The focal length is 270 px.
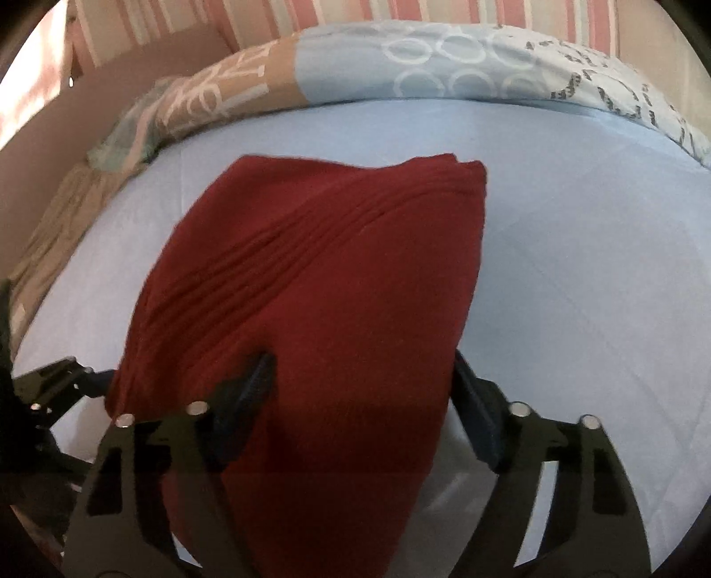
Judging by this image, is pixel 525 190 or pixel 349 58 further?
pixel 349 58

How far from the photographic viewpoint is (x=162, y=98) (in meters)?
0.619

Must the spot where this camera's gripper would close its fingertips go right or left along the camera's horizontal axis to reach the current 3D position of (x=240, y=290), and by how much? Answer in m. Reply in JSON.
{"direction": "left", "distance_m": 0.054}

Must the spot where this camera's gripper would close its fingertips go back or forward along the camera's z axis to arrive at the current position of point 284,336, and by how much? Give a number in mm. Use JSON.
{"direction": "back", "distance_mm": 26}

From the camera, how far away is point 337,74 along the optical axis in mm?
421

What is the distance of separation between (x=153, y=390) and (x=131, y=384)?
0.084 feet

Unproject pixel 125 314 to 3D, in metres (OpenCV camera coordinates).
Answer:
(-0.252, 0.033, 0.220)

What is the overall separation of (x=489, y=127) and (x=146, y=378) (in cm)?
45.0

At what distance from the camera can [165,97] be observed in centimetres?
61.4

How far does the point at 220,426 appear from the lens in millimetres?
64

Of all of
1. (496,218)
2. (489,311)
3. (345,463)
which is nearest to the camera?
(345,463)

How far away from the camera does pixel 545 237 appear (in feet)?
0.589

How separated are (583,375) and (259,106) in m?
0.710

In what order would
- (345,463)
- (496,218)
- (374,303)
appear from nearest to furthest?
(345,463), (374,303), (496,218)

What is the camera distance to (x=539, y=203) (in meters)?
0.202

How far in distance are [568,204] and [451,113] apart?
255mm

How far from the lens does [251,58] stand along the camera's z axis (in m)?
0.463

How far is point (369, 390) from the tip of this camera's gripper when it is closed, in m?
0.041

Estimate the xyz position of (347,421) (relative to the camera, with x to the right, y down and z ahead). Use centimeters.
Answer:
(-0.3, 4.6, 8.4)

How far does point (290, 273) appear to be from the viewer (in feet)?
0.389

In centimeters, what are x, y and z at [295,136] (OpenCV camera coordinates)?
(-9.7, -23.8, 39.1)

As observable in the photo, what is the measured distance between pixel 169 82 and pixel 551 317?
1.367 m

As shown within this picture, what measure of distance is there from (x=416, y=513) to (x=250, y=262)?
5.77 inches

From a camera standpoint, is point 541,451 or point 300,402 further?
point 300,402

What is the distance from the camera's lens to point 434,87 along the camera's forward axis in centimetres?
39.4

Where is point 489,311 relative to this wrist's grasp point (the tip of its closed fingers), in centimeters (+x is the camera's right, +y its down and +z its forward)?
(8.1, -1.9, 2.5)
